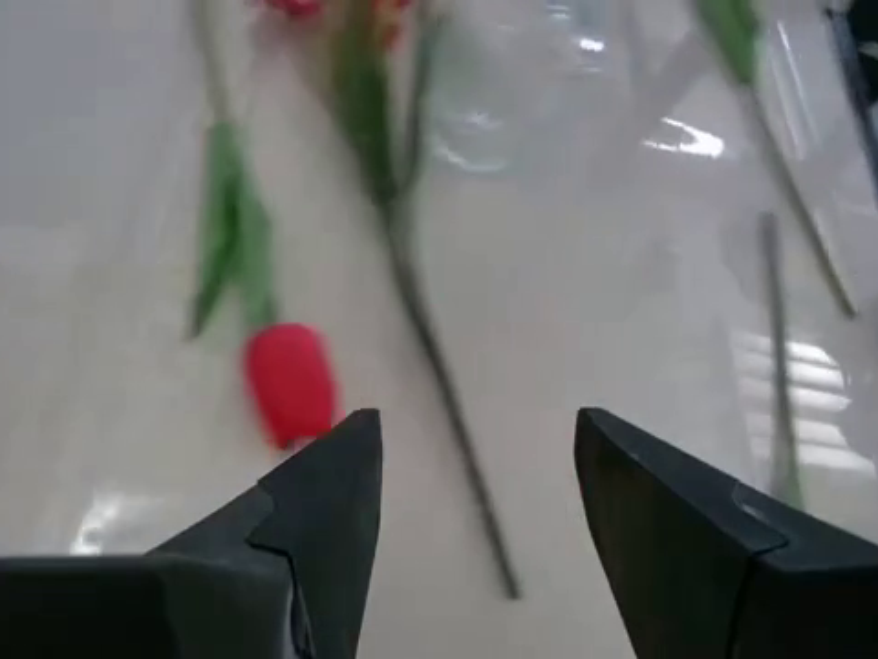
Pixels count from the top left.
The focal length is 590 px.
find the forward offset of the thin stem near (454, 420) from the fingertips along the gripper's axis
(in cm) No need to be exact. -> It's 13 centimeters.
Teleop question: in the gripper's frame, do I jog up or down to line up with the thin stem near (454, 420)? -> Move down.
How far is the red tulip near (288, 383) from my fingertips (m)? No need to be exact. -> Around 0.12 meters to the red tulip near (288, 383).
